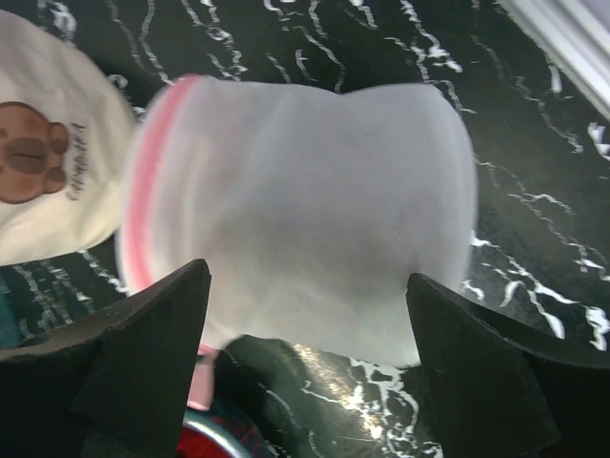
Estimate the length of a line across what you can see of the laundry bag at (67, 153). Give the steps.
Real size ≈ 16.1 cm
Edge pixels: (67, 45), (67, 252)
Apparent size = 252 - 45 = 207 px
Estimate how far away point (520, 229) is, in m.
0.275
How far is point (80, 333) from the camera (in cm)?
8.2
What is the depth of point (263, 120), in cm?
17.8
